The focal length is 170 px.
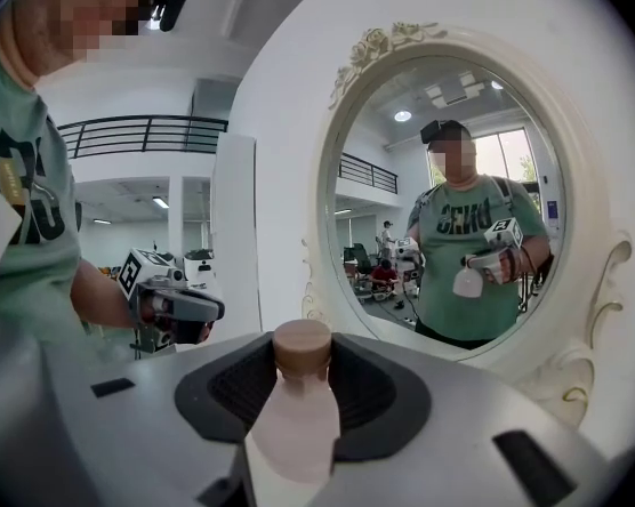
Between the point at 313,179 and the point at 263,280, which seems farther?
the point at 263,280

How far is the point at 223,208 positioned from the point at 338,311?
37.36 inches

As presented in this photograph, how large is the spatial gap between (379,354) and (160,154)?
4064 millimetres

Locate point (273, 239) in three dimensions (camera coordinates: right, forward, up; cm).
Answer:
(-20.9, 80.1, 6.8)

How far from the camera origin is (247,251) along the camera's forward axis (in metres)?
1.073

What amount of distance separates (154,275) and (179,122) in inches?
172.96

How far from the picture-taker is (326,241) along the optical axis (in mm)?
447

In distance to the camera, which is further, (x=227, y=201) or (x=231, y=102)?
(x=231, y=102)

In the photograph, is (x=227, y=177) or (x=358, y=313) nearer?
(x=358, y=313)

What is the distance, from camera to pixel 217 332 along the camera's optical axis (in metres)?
0.968

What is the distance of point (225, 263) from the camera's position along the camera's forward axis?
3.246 feet

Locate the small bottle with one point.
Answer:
(296,433)

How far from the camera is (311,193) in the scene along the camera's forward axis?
449 mm

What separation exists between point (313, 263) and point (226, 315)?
0.876 metres

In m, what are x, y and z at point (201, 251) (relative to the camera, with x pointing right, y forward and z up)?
(-1.614, 2.101, 0.023)

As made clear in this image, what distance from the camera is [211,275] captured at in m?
2.108

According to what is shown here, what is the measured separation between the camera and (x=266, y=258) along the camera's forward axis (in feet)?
3.015

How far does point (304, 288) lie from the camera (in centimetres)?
54.6
